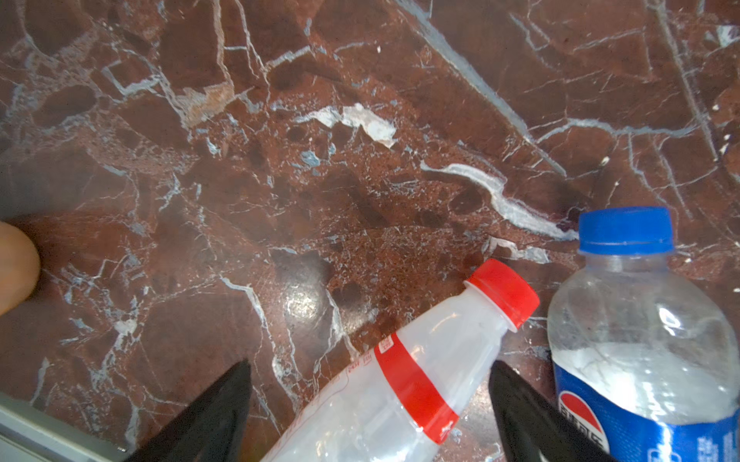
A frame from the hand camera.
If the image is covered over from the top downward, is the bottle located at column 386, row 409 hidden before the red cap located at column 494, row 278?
no
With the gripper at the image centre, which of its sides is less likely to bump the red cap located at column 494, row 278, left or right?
left
